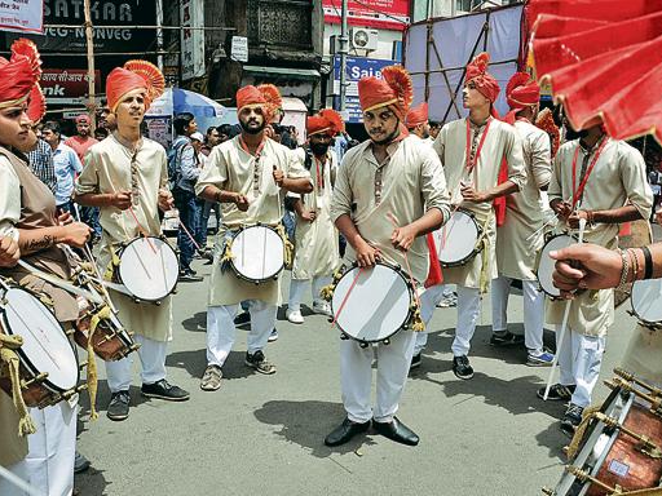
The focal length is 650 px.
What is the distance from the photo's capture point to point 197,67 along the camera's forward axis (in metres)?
17.4

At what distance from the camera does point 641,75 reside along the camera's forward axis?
41.3 inches

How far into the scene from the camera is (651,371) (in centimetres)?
286

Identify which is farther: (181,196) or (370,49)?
(370,49)

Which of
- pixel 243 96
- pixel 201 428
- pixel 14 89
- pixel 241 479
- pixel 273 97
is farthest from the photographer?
pixel 273 97

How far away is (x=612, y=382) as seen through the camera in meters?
1.92

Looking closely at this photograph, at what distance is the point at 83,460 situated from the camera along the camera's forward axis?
3.60 m

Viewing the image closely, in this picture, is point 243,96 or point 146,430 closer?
point 146,430

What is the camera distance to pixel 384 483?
11.4 feet

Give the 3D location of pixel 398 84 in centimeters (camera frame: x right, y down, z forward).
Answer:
(40, -97, 383)

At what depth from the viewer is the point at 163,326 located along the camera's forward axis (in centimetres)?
448

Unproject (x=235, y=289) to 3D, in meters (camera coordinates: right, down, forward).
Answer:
(-0.73, 0.32, 4.96)

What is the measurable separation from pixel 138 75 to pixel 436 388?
3094mm

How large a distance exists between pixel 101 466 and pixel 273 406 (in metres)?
1.24

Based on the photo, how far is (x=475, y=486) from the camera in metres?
3.45

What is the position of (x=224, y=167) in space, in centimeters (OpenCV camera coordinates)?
(-83, -63, 503)

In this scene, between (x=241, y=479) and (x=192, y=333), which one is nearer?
(x=241, y=479)

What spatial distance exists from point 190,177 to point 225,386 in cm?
501

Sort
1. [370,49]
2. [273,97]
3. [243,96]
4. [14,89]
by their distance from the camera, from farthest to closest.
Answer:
[370,49]
[273,97]
[243,96]
[14,89]

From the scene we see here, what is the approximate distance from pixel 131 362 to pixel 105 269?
88cm

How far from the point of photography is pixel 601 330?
420 centimetres

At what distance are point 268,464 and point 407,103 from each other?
2254mm

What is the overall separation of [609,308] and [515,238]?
57.2 inches
